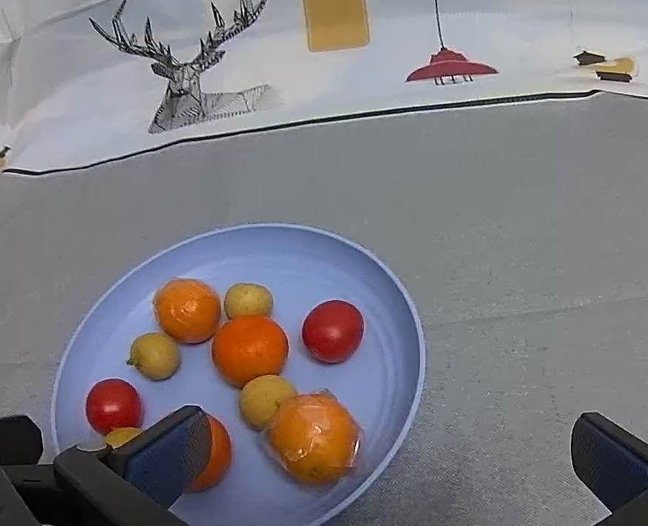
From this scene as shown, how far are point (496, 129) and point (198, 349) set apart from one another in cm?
26.6

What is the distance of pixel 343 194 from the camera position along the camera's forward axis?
377mm

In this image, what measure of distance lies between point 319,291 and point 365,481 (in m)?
0.126

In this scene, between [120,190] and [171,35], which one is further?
[171,35]

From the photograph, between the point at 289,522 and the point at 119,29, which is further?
the point at 119,29

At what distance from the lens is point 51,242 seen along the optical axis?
1.308 ft

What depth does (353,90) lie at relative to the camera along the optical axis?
1.542ft

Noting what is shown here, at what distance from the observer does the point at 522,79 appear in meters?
0.441

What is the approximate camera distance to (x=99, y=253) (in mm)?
380

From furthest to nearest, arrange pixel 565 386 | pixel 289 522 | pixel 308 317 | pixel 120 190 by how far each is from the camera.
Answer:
1. pixel 120 190
2. pixel 308 317
3. pixel 565 386
4. pixel 289 522

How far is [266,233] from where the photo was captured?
0.335 meters

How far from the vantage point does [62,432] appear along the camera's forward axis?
10.19 inches

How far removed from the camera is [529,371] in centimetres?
26.2

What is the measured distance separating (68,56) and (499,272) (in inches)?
19.64

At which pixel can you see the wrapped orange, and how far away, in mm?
[315, 436], 224 mm

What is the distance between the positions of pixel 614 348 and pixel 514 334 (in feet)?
0.179

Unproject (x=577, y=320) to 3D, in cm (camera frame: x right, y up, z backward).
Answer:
(13.5, -3.0, -27.5)

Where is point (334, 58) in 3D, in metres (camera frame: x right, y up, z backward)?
(0.006, 0.196, -0.510)
